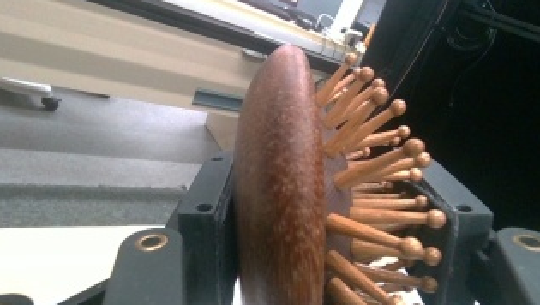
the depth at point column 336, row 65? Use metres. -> Depth: 1.185 m.
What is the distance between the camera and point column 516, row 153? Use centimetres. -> About 112.8 cm from the camera.
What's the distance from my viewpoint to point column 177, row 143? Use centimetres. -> I'd estimate 182.1 cm.
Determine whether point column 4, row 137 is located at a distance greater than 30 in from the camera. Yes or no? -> Yes.
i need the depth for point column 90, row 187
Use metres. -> It's roughly 1.320 m from the lens.
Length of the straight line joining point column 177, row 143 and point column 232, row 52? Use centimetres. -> Around 64.6 cm.
